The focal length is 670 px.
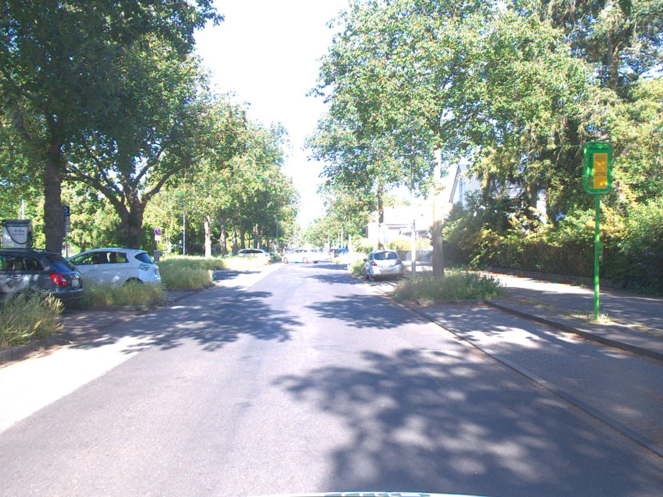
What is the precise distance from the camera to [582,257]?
24.0 meters

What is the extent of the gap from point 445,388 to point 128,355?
506 cm

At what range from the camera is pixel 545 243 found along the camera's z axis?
27.9 m

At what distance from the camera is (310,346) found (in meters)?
10.6

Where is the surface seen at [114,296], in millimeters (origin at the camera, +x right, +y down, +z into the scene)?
(-5765, 1211, 17849)

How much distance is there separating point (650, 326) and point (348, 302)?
9.40m

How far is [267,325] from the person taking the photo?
527 inches

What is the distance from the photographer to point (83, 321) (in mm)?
14875

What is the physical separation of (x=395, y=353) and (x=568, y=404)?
138 inches

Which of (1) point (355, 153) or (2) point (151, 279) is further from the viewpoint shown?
(1) point (355, 153)

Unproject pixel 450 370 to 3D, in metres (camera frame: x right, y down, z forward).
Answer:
(1.56, 1.53, 8.78)

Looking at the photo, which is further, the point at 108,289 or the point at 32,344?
the point at 108,289

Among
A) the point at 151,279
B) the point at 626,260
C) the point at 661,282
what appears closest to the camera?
the point at 661,282

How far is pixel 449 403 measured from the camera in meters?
6.92

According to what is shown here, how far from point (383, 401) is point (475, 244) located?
32347 millimetres

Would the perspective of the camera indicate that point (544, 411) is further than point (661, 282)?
No

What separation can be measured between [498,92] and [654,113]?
17.1ft

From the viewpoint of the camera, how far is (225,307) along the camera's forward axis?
58.6ft

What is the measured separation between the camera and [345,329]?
12810 mm

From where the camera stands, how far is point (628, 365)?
28.7 feet

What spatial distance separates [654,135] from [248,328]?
15.2 m

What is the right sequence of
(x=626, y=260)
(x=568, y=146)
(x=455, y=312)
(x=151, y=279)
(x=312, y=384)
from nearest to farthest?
(x=312, y=384), (x=455, y=312), (x=626, y=260), (x=151, y=279), (x=568, y=146)

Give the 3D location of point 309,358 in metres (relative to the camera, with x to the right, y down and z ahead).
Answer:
(-0.31, 1.47, 9.36)
